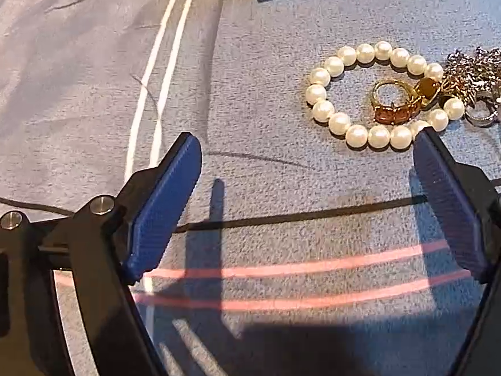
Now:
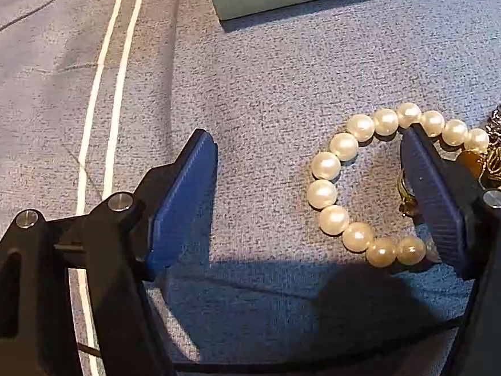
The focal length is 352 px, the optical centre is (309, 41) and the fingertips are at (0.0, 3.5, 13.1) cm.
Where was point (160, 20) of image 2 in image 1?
out of view
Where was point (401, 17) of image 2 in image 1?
out of view
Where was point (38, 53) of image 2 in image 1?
[110, 18]
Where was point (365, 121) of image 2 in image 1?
[349, 50]
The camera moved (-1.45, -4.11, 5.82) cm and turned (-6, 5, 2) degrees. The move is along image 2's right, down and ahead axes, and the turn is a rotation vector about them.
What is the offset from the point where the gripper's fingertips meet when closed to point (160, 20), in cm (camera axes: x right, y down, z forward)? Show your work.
In image 1: out of view, so can't triangulate
Depth by eye: about 16.3 cm
Right of the camera: about -7.3 cm
Down from the camera: about -1.0 cm
From the fingertips = (right, down, depth) - fingertips = (-7.3, -1.0, 16.3) - (0.0, 3.5, 13.1) = (-7.3, -4.5, 3.2) cm
Between the fingers? no
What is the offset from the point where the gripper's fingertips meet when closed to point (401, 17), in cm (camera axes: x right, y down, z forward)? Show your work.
In image 1: out of view, so can't triangulate
Depth by eye: about 15.4 cm
Right of the camera: about 4.2 cm
Down from the camera: about -1.1 cm
From the fingertips = (right, down, depth) - fingertips = (4.2, -1.1, 15.4) - (0.0, 3.5, 13.1) = (4.2, -4.6, 2.3) cm
Between the fingers? no
